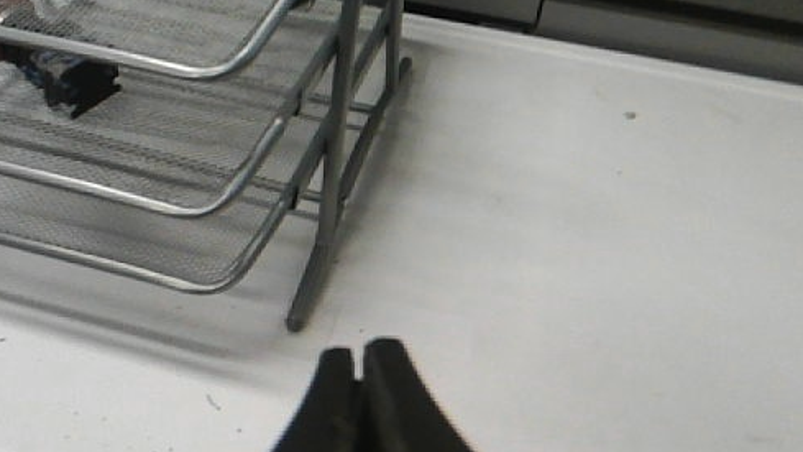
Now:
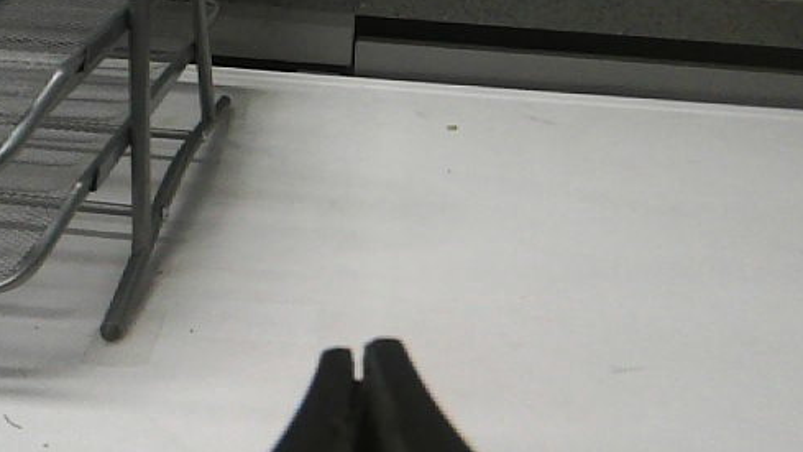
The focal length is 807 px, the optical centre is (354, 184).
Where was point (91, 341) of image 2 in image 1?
[277, 328]
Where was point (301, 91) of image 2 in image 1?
[480, 51]
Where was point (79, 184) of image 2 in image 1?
[280, 205]
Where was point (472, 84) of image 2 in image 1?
[660, 57]
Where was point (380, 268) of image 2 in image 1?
[538, 284]
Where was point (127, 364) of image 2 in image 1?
[305, 357]
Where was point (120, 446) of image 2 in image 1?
hidden
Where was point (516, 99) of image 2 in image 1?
[705, 82]
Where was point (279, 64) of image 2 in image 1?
[462, 15]
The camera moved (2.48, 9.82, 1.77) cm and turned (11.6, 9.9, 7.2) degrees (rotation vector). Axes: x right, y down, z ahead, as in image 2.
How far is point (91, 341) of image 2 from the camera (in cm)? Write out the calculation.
Match in image 1: (277, 328)
Lens distortion: small
Corrected for the turn = (277, 328) rotated by (-11.6, -9.9, -7.2) degrees = (155, 532)
Disparity in y = 532 - 341 = 191 px
Pixels from centre = 532 - 184 = 348 px
Depth = (focal length * move down - pixels from centre * move ahead) / disparity = (807 * 9.82 - 348 * 1.77) / 191 = (7924.74 - 615.96) / 191 = 7308.78 / 191 = 38.3 cm
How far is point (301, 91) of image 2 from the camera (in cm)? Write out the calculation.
Match in image 1: (480, 51)
Lens distortion: small
Corrected for the turn = (480, 51) rotated by (-11.6, -9.9, -7.2) degrees = (332, 210)
Disparity in y = 210 - 91 = 119 px
Pixels from centre = 210 - 184 = 26 px
Depth = (focal length * move down - pixels from centre * move ahead) / disparity = (807 * 9.82 - 26 * 1.77) / 119 = (7924.74 - 46.02) / 119 = 7878.72 / 119 = 66.2 cm
